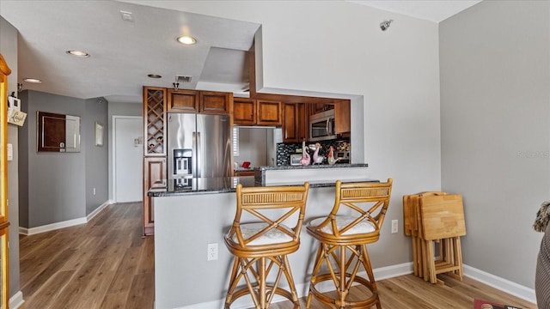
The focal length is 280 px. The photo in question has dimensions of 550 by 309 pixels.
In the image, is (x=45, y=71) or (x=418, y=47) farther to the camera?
(x=45, y=71)

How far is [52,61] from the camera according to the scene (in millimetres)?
2885

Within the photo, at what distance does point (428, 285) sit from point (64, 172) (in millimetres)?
5065

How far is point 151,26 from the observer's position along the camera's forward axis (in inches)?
84.7

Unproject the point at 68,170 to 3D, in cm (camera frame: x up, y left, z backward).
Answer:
(-25, 327, -449)

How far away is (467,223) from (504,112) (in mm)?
1010

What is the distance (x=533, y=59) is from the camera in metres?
2.08

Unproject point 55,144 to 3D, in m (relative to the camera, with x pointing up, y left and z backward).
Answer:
(0.15, 3.29, -4.25)

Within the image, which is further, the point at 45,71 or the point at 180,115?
the point at 180,115

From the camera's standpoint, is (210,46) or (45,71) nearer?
(210,46)

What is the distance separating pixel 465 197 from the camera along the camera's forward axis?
2580 millimetres

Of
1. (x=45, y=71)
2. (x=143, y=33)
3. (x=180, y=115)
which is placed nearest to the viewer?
(x=143, y=33)

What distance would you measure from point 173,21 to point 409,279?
2857 mm

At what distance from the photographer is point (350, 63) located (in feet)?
8.00

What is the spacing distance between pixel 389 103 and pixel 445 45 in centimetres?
84

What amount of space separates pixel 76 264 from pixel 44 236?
1.55m

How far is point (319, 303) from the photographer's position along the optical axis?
2105mm

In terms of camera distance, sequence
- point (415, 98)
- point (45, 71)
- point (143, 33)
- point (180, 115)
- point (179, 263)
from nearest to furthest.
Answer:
1. point (179, 263)
2. point (143, 33)
3. point (415, 98)
4. point (45, 71)
5. point (180, 115)

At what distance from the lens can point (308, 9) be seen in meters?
2.29

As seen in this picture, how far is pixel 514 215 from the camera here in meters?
2.21

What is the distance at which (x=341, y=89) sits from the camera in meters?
2.40

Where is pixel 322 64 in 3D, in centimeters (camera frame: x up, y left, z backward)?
(74, -39, -235)

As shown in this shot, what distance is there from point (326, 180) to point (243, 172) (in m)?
2.38
